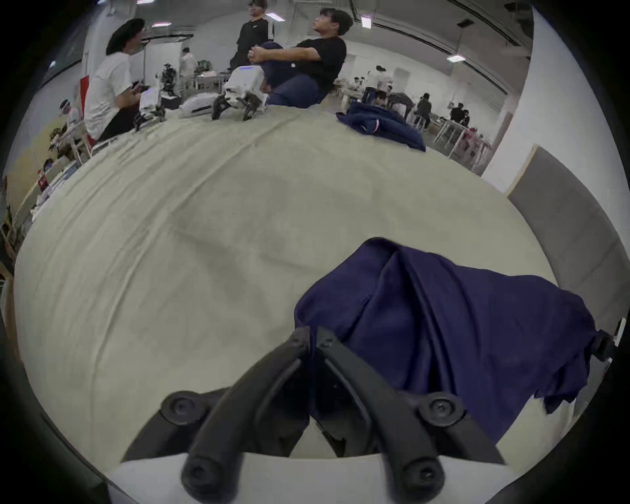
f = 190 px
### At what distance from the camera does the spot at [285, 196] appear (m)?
0.214 metres

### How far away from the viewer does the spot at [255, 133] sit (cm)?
35.0 centimetres

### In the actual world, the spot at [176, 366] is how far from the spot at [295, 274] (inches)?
4.7 inches

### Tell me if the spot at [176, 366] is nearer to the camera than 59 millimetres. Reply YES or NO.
NO

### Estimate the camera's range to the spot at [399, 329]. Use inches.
5.1 inches

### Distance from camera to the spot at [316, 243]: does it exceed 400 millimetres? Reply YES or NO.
NO

